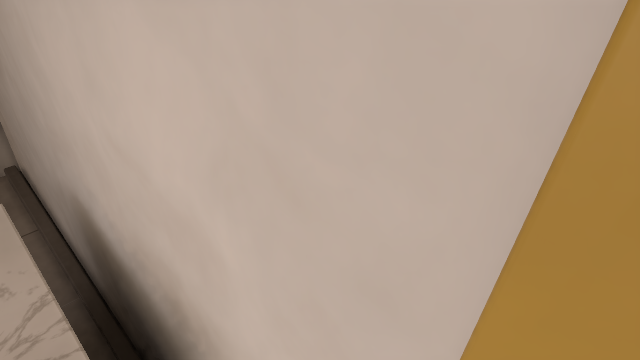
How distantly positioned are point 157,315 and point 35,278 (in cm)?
36.1

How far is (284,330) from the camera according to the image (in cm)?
74.6

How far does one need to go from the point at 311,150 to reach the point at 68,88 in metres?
0.963

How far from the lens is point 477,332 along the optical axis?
208 millimetres

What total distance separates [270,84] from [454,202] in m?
0.236

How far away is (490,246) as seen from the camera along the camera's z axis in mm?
365

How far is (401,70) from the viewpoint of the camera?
0.364m

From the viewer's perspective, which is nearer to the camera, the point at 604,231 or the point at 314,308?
the point at 604,231

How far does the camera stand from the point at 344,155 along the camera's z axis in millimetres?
458

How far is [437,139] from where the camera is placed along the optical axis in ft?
1.194

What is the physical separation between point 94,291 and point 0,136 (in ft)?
4.244

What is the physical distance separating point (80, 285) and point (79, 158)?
1.129m

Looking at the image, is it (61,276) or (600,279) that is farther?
(61,276)

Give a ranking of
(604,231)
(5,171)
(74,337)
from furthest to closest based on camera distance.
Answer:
1. (5,171)
2. (74,337)
3. (604,231)

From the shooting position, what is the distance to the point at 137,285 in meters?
1.547

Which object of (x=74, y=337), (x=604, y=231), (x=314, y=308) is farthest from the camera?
(x=74, y=337)

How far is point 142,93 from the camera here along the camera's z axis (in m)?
0.814

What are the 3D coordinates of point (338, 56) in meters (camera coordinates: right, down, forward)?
(0.016, -0.105, 0.411)

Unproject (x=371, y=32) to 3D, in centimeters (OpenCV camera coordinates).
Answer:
(4.0, -11.4, 37.2)

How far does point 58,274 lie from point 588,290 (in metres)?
2.761

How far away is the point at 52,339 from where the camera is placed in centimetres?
125.4

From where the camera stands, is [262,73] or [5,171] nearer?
[262,73]

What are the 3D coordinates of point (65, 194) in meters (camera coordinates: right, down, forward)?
(-1.043, 0.059, 1.977)
